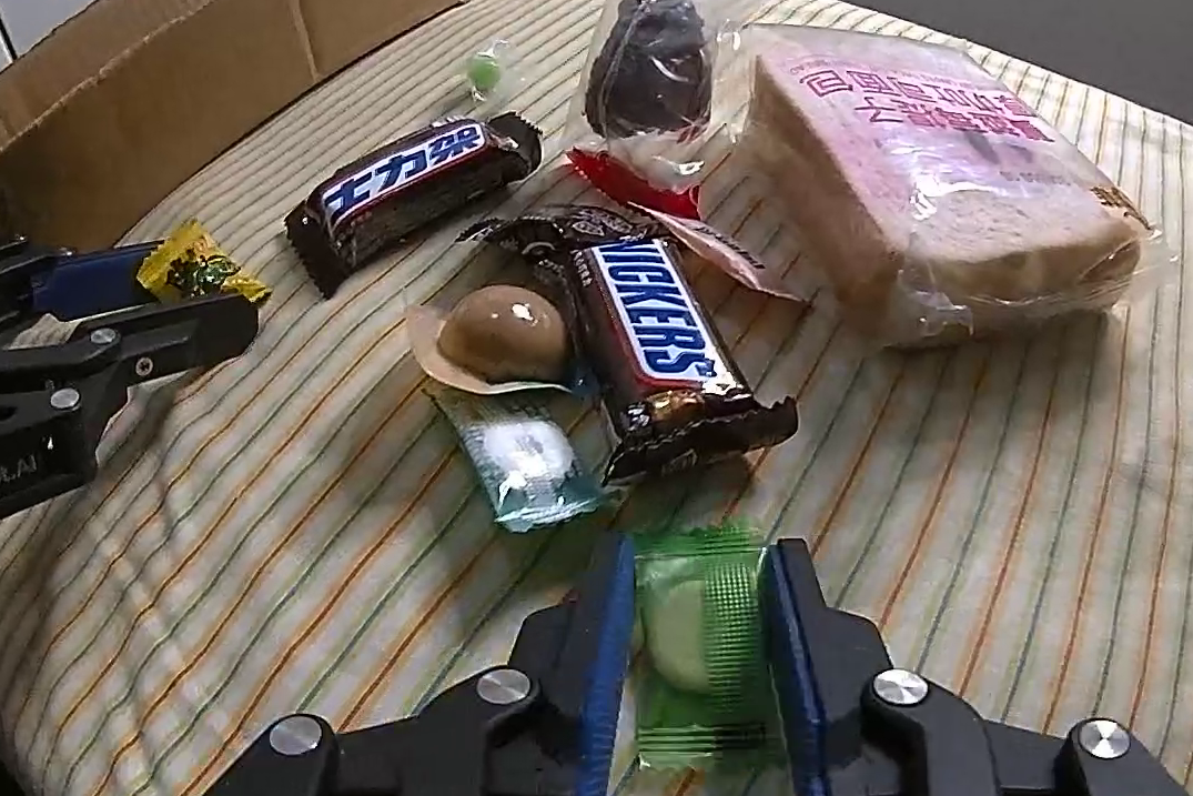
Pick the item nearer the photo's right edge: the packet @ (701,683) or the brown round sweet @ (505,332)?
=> The packet
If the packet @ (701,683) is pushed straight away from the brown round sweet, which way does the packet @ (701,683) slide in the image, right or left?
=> Right
